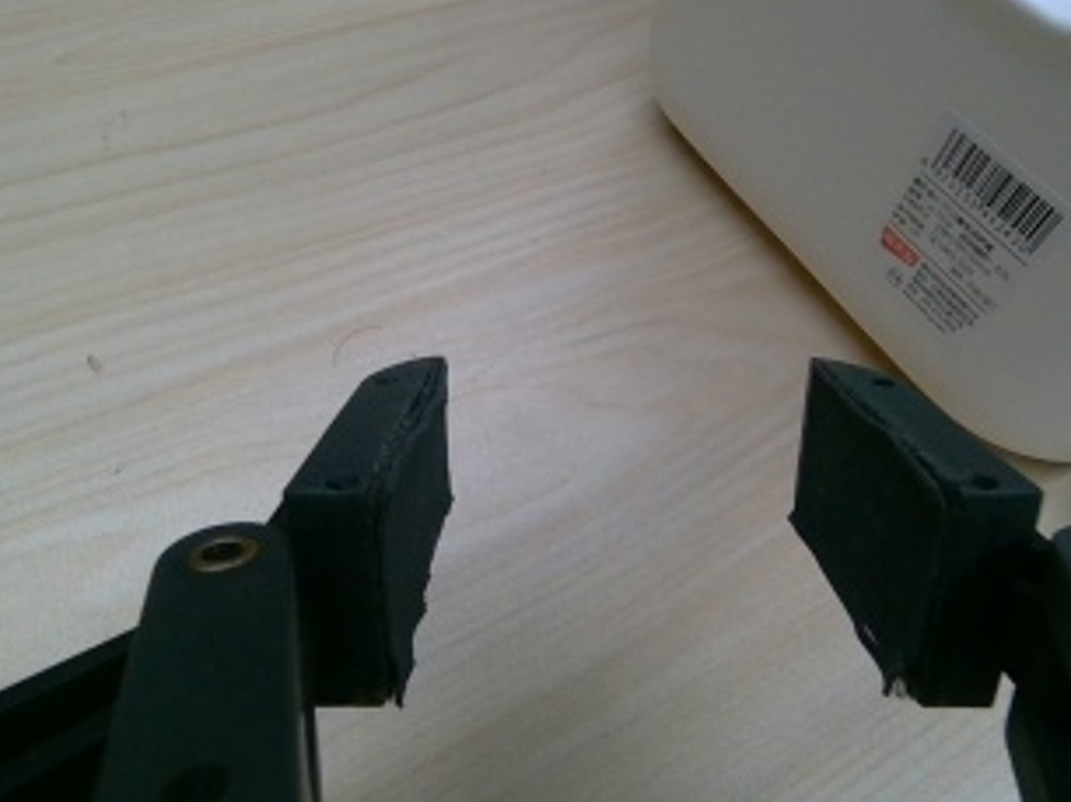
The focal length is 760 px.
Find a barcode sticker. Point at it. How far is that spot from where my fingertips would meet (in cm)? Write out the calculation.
Where the fingertips would meet: at (627, 432), depth ≈ 11.4 cm
Barcode sticker: at (978, 218), depth ≈ 13.5 cm
Forward = object depth - fingertip depth = 13.5 - 11.4 = 2.1 cm
Right of the fingertips ≈ 6.5 cm
Down from the fingertips ≈ -3.7 cm
Straight-line distance = √(forward² + right² + down²) = √(2.1² + 6.5² + (-3.7)²) = 7.8 cm
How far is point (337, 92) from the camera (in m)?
0.226
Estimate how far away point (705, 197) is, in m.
0.212
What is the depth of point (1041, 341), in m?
0.137
